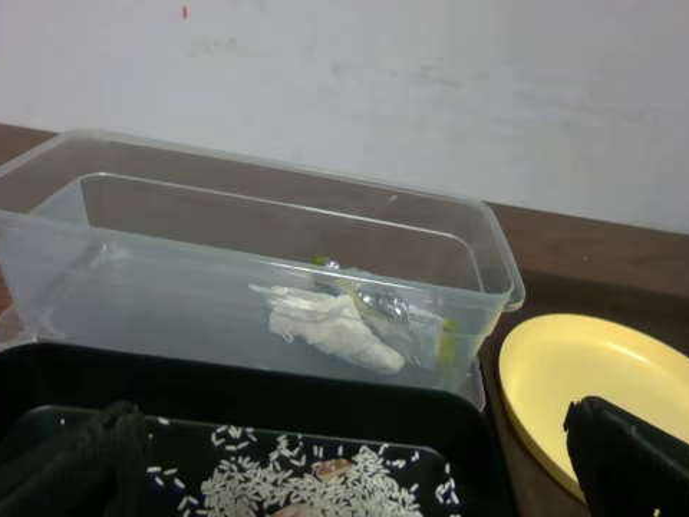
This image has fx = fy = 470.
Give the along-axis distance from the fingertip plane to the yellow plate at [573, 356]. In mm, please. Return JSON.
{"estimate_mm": 226}
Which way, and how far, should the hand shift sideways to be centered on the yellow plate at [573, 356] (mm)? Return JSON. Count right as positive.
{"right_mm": 173}
